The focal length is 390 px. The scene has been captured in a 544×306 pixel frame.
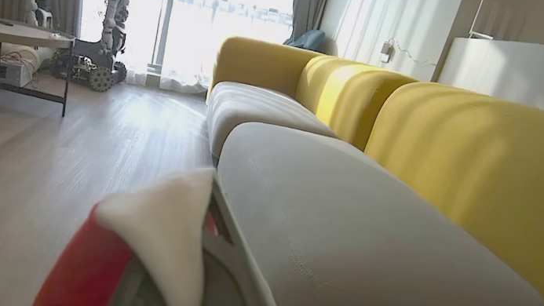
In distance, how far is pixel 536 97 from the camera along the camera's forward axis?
149.3 centimetres

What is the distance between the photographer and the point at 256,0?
12.272ft

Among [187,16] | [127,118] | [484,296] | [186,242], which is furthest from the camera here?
[187,16]

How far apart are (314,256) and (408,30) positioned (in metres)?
1.918

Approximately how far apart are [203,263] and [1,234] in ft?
4.174

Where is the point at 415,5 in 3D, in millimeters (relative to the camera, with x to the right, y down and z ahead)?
(784, -822, 2325)

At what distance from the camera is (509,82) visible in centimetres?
161.1

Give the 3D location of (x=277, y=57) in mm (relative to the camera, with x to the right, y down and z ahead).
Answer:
(37, -688, 2859)

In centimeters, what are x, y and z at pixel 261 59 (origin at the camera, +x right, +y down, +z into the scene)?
(-8.1, -68.2, 286.1)

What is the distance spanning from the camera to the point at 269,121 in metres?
1.822

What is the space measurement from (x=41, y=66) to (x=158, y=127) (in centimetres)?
159.8

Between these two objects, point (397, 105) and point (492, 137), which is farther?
point (397, 105)

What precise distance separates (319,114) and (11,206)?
1.649m

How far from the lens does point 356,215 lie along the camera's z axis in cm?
96.7

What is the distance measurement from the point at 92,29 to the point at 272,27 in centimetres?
176.8

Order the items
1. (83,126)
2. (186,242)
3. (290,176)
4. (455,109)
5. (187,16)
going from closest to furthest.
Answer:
(186,242) < (290,176) < (455,109) < (83,126) < (187,16)

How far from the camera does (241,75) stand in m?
2.883

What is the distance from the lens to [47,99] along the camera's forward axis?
215.2 centimetres

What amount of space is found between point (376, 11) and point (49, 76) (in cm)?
262.1

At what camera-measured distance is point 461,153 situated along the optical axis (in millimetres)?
1247

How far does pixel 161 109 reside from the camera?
295.1 cm

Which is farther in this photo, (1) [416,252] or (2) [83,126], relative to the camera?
(2) [83,126]

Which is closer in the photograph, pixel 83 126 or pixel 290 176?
pixel 290 176
